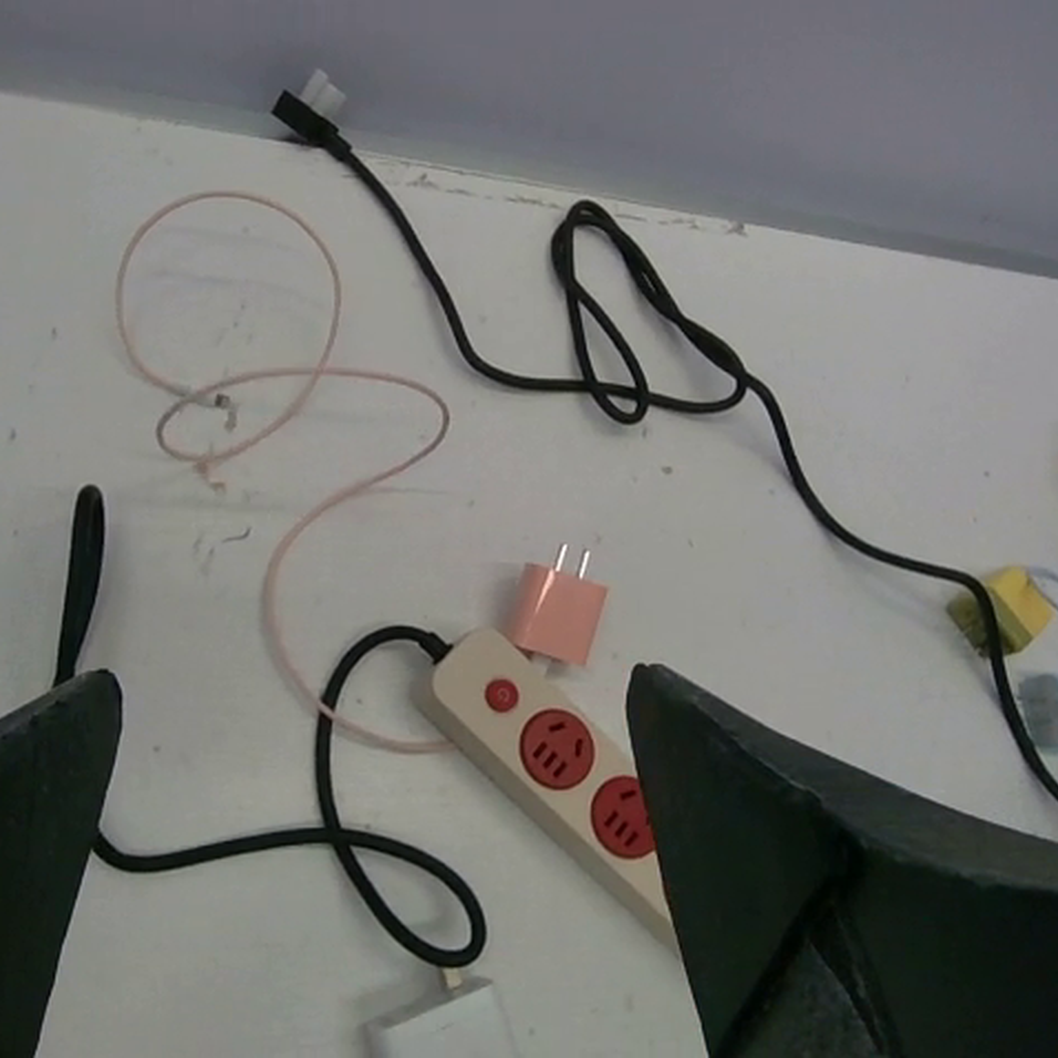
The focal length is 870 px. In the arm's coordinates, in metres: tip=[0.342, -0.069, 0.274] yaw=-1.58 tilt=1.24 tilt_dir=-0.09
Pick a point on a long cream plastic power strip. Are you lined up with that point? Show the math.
Long cream plastic power strip: pixel (510, 720)
Spot straight below the gripper: (259, 807)
Error right in the picture ≈ 0.110 m
Error up in the picture ≈ 0.038 m
Picture right, in the arm's axes = (cos(yaw), sin(yaw)) = (cos(-1.58), sin(-1.58)) = (-0.009, -1.000)
Picture up, in the arm's axes = (-sin(yaw), cos(yaw)) = (1.000, -0.009)
Move = error right × picture right + error up × picture up = 0.110 × (-0.009, -1.000) + 0.038 × (1.000, -0.009) = (0.037, -0.110) m
Goal = tip + move = (0.342, -0.069) + (0.037, -0.110) = (0.379, -0.179) m
Length of the move = √(0.037² + (-0.110)²) = 0.116 m
Lined up (within 0.02 m)? 0.116 ≥ 0.02, so no
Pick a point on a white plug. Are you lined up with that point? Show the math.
White plug: pixel (461, 1023)
Spot straight below the gripper: (259, 807)
Error right in the picture ≈ 0.085 m
Error up in the picture ≈ -0.085 m
Picture right, in the arm's axes = (cos(yaw), sin(yaw)) = (cos(-1.58), sin(-1.58)) = (-0.009, -1.000)
Picture up, in the arm's axes = (-sin(yaw), cos(yaw)) = (1.000, -0.009)
Move = error right × picture right + error up × picture up = 0.085 × (-0.009, -1.000) + (-0.085) × (1.000, -0.009) = (-0.086, -0.084) m
Goal = tip + move = (0.342, -0.069) + (-0.086, -0.084) = (0.256, -0.153) m
Length of the move = √((-0.086)² + (-0.084)²) = 0.120 m
Lined up (within 0.02 m)? 0.120 ≥ 0.02, so no
